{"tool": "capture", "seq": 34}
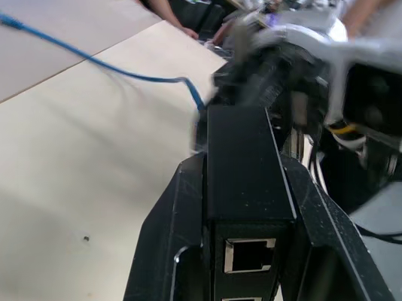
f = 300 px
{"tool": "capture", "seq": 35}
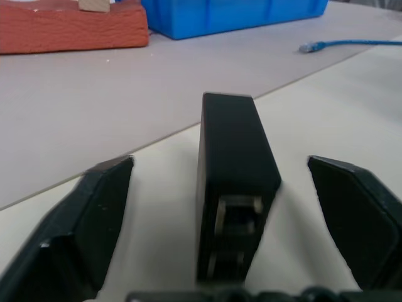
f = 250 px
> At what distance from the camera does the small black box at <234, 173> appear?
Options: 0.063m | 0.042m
0.063m
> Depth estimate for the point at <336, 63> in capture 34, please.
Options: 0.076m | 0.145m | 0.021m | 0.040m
0.145m
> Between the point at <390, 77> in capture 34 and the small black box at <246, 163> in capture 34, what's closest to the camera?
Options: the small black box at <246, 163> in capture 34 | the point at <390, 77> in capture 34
the small black box at <246, 163> in capture 34
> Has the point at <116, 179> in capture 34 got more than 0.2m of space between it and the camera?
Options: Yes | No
Yes
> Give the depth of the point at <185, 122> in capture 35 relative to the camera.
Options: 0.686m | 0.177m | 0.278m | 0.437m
0.177m
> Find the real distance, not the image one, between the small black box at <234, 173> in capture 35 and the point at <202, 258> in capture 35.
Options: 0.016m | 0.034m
0.034m
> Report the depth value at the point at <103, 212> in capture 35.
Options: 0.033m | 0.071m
0.071m
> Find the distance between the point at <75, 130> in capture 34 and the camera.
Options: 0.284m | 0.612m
0.284m
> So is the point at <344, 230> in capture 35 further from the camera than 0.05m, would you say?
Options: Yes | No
Yes
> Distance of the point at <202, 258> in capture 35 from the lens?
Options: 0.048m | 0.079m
0.079m
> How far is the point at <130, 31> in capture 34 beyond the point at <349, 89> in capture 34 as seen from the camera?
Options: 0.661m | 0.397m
0.397m
